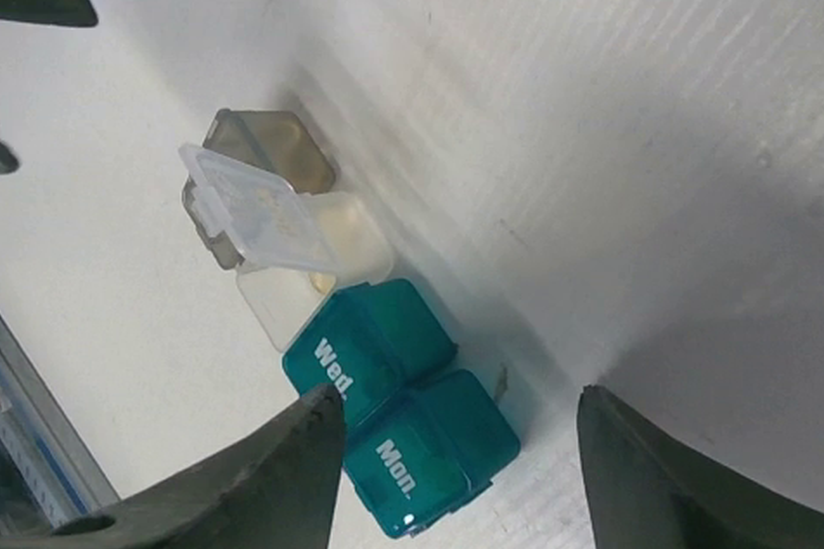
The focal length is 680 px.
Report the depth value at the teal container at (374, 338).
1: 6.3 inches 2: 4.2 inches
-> 1
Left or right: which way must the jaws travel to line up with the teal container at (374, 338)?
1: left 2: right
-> 1
